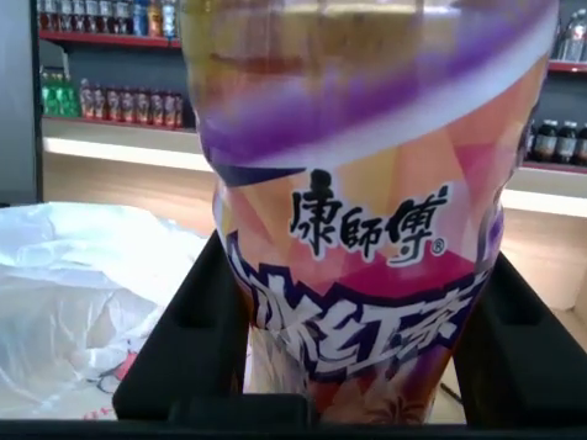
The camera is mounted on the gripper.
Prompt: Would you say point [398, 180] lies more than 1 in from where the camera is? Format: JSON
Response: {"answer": true}

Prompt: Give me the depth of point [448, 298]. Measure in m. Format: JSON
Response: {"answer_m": 0.074}

